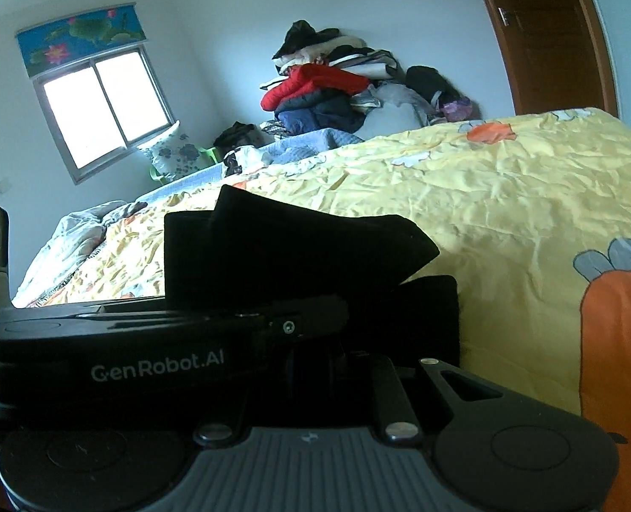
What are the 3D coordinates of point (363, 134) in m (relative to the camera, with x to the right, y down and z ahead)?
(0.282, -0.724, 1.780)

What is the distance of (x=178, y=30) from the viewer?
2.358 meters

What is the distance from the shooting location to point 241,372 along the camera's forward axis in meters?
0.070

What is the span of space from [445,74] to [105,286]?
7.537ft

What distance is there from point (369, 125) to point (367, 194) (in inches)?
61.41

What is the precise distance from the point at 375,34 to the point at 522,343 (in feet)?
7.915

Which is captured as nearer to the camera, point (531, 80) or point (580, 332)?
point (580, 332)

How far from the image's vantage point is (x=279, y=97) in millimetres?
1857

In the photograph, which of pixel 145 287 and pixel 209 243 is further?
pixel 145 287

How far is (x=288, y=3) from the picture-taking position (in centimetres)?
191.7

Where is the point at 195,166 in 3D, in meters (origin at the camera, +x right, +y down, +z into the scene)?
(-0.936, -0.707, 2.312)

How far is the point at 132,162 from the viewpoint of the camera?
2.156m

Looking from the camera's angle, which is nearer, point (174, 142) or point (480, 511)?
point (480, 511)

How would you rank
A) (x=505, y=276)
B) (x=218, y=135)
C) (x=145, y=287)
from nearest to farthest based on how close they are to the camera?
(x=505, y=276) → (x=145, y=287) → (x=218, y=135)

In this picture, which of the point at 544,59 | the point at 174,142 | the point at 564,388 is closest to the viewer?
the point at 564,388

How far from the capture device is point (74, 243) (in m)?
1.010

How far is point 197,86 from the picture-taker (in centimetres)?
263.5

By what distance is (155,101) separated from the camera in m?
2.329

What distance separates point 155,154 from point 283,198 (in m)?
2.126

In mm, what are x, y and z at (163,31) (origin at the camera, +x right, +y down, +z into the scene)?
(-1444, -2180, 2233)

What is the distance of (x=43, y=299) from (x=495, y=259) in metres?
1.215

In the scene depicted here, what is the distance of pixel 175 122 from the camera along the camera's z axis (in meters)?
2.494

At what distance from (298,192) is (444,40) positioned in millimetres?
2027
